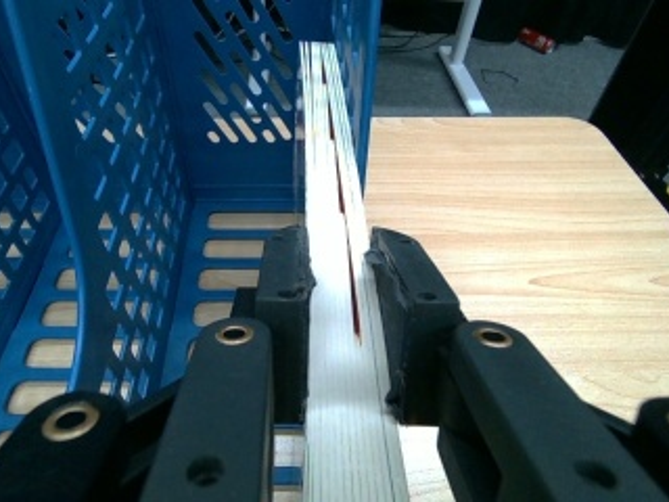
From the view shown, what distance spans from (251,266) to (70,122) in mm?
153

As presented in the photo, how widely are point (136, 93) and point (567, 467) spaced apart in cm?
19.1

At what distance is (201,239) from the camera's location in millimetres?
274

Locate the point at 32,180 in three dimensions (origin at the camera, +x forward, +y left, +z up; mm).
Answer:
(246, 173, 40)

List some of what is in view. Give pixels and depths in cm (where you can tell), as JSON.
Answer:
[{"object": "book", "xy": [325, 157]}, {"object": "slotted divider", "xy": [109, 157], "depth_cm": 15.2}]

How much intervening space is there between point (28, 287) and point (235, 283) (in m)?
0.11

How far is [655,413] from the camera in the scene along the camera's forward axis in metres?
0.06

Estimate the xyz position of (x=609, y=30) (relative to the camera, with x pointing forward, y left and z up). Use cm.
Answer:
(189.5, -109.6, 88.4)

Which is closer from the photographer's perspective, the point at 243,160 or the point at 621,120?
the point at 243,160

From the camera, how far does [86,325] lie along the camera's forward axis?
0.13 meters

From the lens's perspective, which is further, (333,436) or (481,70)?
(481,70)

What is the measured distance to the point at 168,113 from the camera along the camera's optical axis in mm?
228

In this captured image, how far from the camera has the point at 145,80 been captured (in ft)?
0.63

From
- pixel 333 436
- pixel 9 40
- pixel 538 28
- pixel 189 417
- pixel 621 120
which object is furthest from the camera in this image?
pixel 538 28

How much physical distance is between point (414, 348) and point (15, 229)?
0.780ft

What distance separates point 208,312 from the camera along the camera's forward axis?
0.802 feet

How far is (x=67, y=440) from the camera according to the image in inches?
2.10

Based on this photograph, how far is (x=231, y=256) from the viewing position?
27.1 cm
